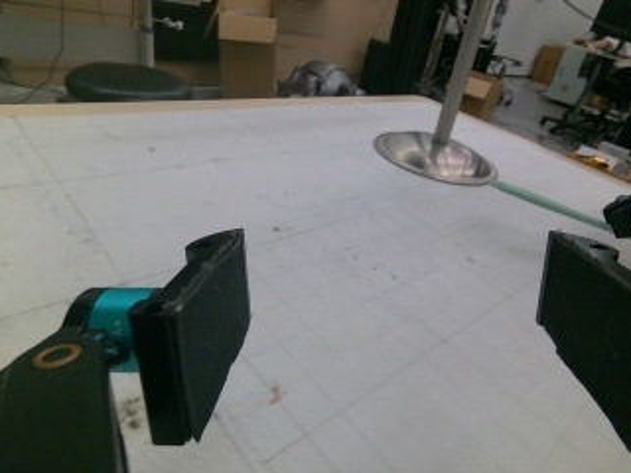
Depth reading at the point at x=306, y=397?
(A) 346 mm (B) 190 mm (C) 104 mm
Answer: B
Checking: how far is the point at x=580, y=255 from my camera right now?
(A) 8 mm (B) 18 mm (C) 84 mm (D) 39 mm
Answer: C
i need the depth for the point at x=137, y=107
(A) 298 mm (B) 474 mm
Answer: B
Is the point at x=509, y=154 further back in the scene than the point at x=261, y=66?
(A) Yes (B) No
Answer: B
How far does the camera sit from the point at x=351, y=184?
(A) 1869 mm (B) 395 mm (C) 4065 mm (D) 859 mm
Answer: B
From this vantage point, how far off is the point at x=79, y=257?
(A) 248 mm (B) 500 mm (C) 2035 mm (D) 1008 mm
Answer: A
